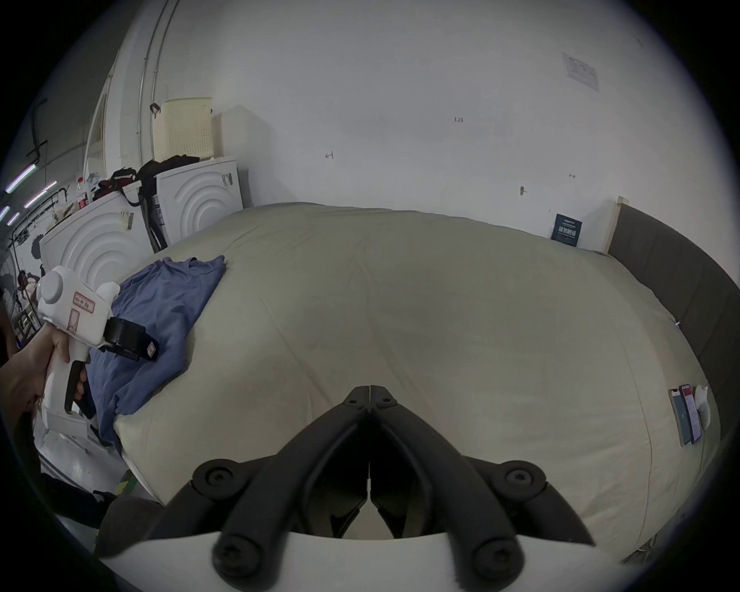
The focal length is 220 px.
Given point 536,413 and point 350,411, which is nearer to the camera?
point 350,411

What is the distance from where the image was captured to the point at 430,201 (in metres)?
0.979

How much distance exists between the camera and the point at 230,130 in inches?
40.00

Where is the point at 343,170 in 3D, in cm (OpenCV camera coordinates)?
(-13.6, -65.6, 101.9)

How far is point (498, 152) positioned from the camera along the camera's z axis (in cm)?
74.3

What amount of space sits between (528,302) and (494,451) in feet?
0.990

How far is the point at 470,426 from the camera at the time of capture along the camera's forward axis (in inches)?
7.14

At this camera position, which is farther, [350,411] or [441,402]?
[441,402]

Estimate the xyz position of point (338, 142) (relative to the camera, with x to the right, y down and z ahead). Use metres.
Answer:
(-0.160, -0.793, 0.940)

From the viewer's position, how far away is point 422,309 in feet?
1.102

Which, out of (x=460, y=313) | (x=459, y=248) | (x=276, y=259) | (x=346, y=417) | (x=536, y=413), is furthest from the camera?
(x=459, y=248)

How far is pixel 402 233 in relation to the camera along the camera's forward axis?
24.94 inches

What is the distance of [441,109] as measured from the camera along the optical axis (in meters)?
0.718

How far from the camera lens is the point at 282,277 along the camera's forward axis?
41.3 centimetres

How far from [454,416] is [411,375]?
6.8 centimetres

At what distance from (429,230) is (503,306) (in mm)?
411

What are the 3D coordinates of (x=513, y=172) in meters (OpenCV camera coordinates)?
(0.666, -0.574, 0.767)

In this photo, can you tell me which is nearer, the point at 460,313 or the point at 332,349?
the point at 332,349

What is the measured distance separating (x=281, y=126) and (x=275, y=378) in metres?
1.359

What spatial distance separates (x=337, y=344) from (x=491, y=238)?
0.640 m

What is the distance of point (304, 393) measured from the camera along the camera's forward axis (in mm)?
216

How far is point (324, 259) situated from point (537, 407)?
466mm

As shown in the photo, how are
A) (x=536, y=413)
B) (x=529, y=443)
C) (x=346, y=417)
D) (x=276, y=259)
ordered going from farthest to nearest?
1. (x=276, y=259)
2. (x=536, y=413)
3. (x=529, y=443)
4. (x=346, y=417)
